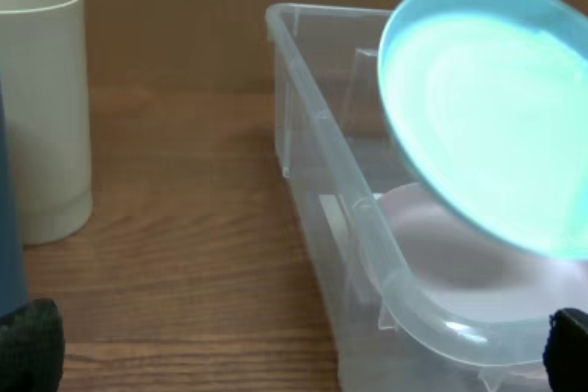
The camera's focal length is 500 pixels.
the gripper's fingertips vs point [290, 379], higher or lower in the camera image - higher
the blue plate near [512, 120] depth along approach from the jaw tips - 21 centimeters
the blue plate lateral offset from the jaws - 12 centimeters to the right
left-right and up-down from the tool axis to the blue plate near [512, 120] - 12 centimeters to the right, 4 centimeters down
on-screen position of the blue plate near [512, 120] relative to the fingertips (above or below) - above
